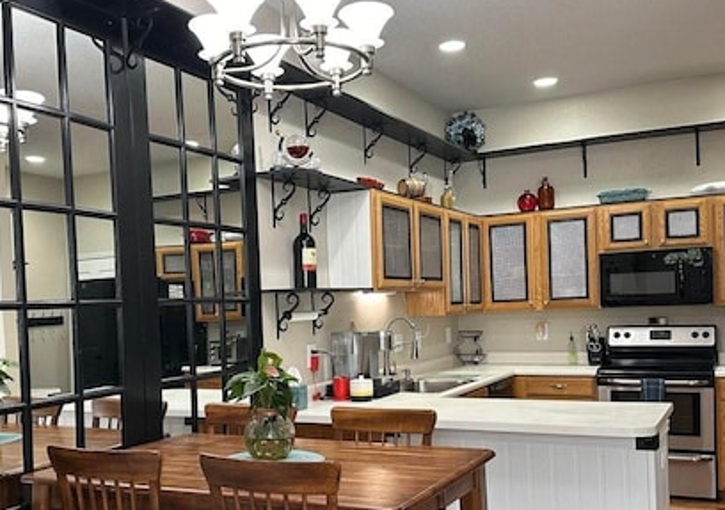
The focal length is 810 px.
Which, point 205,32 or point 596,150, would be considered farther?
point 596,150

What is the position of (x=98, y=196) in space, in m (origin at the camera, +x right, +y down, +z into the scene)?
(-0.98, -0.22, 2.99)

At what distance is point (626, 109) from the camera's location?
6.29 meters

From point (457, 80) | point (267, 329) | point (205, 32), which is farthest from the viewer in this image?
point (457, 80)

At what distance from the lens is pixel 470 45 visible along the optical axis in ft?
16.5

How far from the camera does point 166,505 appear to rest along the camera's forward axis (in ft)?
7.66

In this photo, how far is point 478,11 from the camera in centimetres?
444

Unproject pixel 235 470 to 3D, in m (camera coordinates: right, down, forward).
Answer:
(-0.34, 0.57, 2.10)

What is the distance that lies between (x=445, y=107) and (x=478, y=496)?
4400 mm

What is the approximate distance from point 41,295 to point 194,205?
3.17ft

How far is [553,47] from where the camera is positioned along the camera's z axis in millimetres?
5140

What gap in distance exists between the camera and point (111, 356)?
2.99m

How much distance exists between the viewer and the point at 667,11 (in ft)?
15.0

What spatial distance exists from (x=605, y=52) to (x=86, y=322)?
383cm

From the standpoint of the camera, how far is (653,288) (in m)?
5.93

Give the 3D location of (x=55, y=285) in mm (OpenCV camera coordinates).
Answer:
(-1071, 106, 2779)

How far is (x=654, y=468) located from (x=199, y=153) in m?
2.34

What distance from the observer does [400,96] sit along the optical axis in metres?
5.83

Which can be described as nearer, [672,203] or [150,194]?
[150,194]

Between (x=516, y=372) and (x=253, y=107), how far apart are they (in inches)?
120

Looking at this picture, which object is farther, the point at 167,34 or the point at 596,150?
the point at 596,150

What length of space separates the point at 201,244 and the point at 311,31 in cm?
147

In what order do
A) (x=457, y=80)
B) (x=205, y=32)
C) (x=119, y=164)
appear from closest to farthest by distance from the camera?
1. (x=205, y=32)
2. (x=119, y=164)
3. (x=457, y=80)
